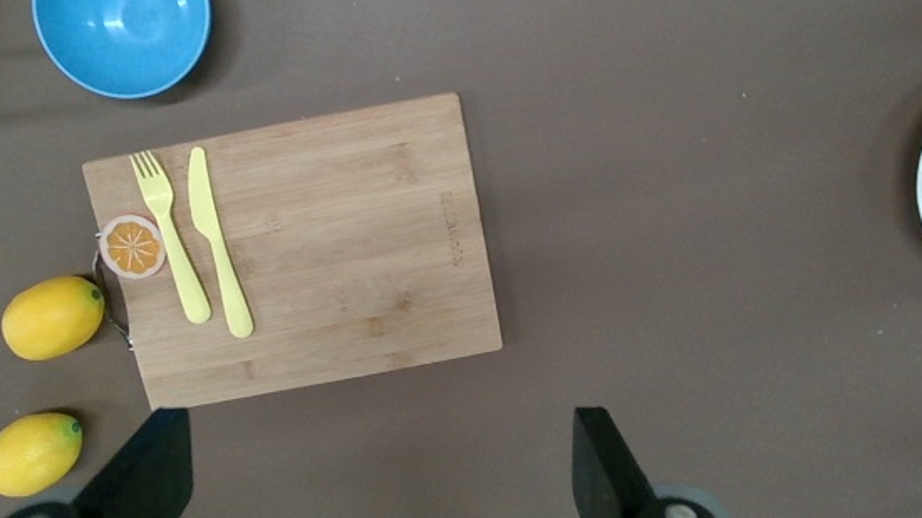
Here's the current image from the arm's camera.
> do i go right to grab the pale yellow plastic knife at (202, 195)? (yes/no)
No
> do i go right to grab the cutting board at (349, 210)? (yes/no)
No
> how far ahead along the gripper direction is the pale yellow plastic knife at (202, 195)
About 39.6 cm
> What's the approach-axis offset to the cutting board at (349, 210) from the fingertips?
About 40.4 cm
